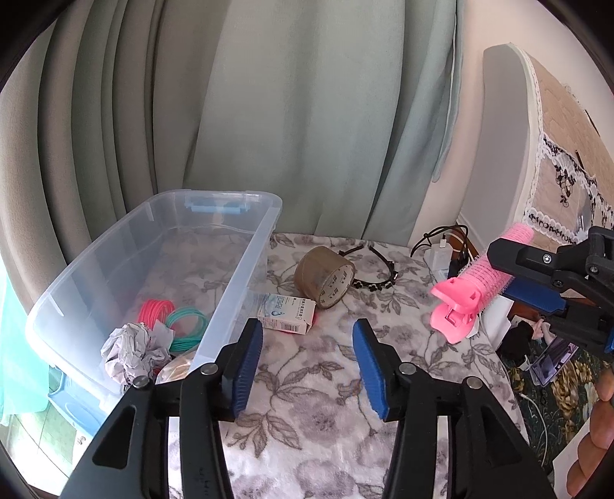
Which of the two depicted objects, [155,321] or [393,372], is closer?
[393,372]

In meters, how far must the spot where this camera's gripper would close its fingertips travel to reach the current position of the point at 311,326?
0.188

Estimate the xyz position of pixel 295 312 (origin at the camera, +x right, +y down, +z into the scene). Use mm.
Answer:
(-14, 67, 319)

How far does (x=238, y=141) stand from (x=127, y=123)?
0.235m

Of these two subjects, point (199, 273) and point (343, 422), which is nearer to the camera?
point (343, 422)

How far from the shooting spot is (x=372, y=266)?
47.4cm

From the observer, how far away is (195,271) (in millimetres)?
415

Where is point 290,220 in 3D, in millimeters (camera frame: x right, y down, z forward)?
(-34, -94, 508)

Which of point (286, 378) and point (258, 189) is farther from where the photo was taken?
point (258, 189)

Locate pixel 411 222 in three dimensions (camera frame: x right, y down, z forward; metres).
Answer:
(0.255, -0.101, 0.519)

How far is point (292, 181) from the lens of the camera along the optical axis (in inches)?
17.74

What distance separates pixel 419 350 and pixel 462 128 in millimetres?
463

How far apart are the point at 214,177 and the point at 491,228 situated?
55.6 centimetres

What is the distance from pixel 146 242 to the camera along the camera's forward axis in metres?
0.288

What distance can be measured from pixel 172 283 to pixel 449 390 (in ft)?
1.429

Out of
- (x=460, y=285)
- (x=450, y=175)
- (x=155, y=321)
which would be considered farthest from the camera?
(x=450, y=175)

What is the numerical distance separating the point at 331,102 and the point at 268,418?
486mm

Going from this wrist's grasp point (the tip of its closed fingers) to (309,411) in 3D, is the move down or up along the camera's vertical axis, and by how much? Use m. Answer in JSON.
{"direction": "down", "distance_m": 0.135}

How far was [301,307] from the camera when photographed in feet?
1.076

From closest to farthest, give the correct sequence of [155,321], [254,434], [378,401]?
[378,401]
[254,434]
[155,321]

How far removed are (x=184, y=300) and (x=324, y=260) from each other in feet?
0.789

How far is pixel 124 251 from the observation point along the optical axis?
241mm

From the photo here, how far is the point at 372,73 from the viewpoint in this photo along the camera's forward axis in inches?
11.12

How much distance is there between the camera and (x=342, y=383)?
0.267 meters

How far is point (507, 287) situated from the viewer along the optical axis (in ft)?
0.364

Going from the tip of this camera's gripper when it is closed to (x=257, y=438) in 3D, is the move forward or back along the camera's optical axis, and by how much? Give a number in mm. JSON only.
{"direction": "forward", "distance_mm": 70}

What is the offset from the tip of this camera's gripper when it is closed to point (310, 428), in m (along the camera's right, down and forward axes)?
(0.005, 0.149, 0.085)
